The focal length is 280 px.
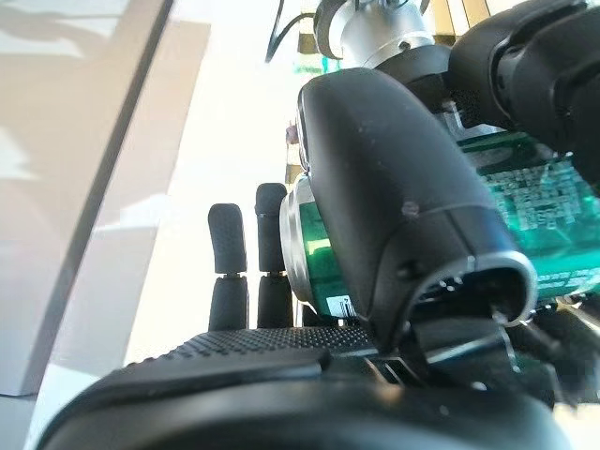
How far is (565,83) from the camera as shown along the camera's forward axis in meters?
0.067

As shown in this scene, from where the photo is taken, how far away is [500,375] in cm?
4.9

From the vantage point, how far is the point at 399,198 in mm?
54

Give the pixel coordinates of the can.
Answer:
(525, 197)

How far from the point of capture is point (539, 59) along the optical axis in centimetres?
7.3

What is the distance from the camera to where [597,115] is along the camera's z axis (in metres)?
0.063

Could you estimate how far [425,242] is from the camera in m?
0.050
